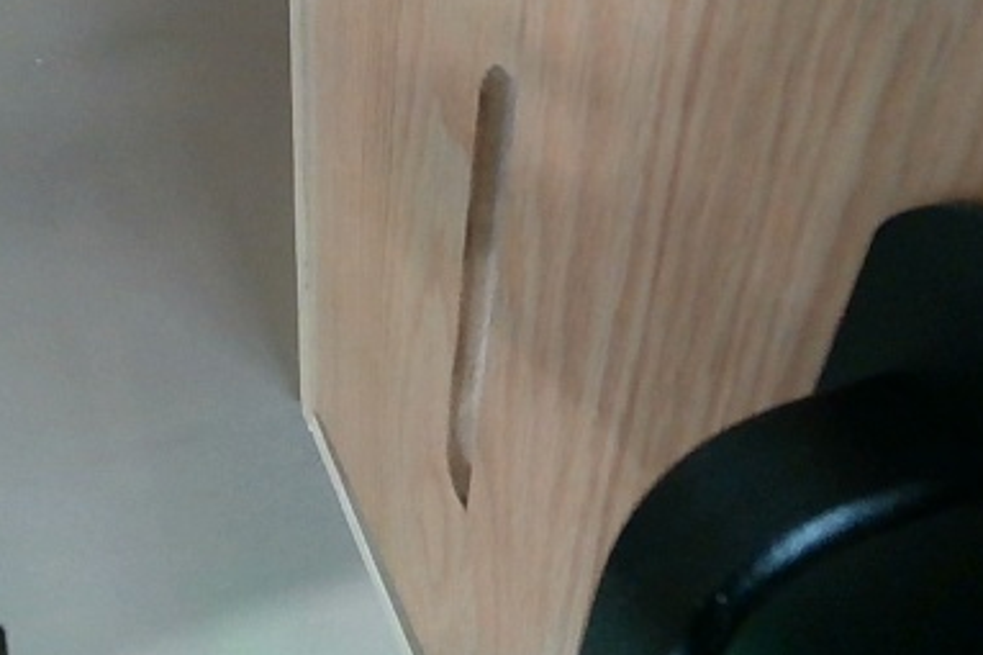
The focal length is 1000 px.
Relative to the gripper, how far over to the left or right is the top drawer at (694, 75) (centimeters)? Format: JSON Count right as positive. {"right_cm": 5.7}
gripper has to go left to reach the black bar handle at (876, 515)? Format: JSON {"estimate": false}
